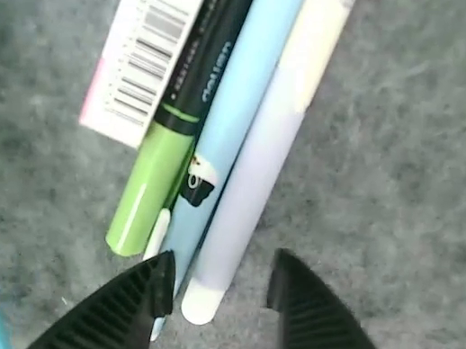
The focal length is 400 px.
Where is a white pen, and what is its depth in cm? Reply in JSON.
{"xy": [316, 31], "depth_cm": 9.9}
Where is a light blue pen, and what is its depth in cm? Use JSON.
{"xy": [278, 0], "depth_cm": 9.6}
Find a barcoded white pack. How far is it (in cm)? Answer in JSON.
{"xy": [156, 13], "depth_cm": 9.1}
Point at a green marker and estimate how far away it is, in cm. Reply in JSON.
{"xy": [168, 144], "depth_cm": 10.9}
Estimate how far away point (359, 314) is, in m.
0.14
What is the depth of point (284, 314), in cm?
9.9
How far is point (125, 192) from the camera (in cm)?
11.7
